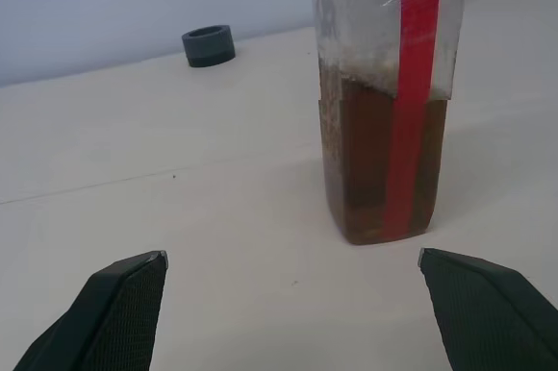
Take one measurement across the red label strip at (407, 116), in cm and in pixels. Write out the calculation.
True size ≈ 1.2 cm
Edges: (393, 116), (424, 118)
Apparent size = √((424 − 393)² + (118 − 116)²) = 31 px
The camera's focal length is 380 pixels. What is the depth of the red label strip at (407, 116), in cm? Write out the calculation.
Depth = focal length × true size / apparent size = 380 × 1.2 / 31 = 14.7 cm
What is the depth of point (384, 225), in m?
0.173
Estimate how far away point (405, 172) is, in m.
0.159
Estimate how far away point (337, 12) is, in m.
0.130
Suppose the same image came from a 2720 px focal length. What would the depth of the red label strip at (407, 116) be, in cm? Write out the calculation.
Depth = focal length × true size / apparent size = 2720 × 1.2 / 31 = 105.3 cm
